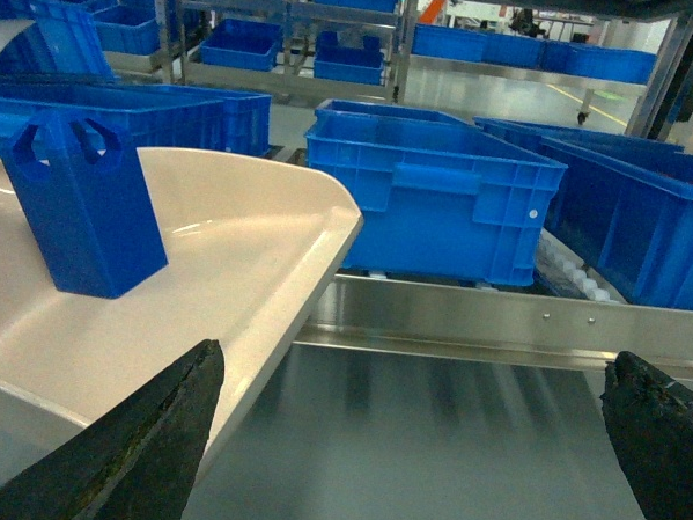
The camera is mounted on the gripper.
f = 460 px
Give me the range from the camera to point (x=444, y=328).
21.9 inches.
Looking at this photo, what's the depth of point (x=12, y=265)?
9.8 inches.
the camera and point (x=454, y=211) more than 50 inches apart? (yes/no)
No.
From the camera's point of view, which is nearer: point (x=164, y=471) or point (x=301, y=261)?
Point (x=164, y=471).
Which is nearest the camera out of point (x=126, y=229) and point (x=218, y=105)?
Point (x=126, y=229).
